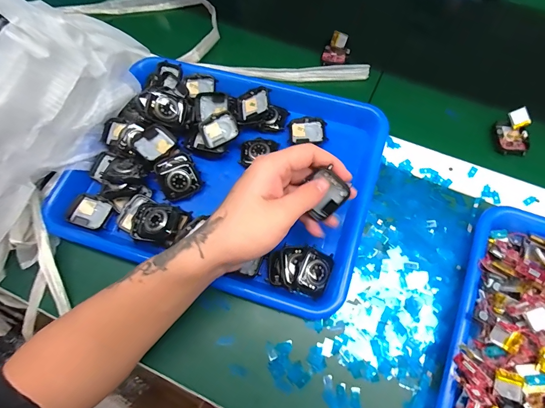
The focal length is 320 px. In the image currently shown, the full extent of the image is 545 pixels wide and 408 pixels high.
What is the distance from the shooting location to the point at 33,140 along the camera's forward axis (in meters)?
0.344

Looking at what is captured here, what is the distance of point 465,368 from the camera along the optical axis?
0.843 feet

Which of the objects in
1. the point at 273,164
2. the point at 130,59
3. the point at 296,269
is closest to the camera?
the point at 273,164

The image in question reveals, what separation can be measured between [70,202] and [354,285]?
324 mm

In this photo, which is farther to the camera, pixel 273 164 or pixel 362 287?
pixel 362 287

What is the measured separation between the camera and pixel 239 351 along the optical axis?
319 millimetres

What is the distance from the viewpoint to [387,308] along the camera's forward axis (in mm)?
313

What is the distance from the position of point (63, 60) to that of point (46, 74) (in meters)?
0.022

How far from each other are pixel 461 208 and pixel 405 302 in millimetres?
126

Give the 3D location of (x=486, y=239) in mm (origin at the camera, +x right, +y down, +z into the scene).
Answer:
(215, 36, 303)

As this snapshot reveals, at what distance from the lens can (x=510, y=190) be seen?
343 mm

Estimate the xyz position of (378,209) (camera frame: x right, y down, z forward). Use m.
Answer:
(0.121, 0.007, 0.351)

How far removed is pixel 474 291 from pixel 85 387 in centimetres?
35.4

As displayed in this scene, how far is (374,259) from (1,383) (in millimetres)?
340

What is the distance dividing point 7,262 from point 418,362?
1.436ft

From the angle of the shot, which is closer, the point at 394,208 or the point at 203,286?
the point at 203,286

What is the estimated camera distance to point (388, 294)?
1.041 ft

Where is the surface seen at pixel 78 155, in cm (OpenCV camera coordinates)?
(-22.0, -5.5, 39.0)

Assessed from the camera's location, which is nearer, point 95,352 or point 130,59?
point 95,352

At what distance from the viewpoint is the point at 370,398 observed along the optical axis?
0.945 feet

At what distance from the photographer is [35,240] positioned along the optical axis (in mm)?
354

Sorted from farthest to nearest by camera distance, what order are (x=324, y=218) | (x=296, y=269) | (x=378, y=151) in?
(x=378, y=151)
(x=296, y=269)
(x=324, y=218)

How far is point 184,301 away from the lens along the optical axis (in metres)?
0.272
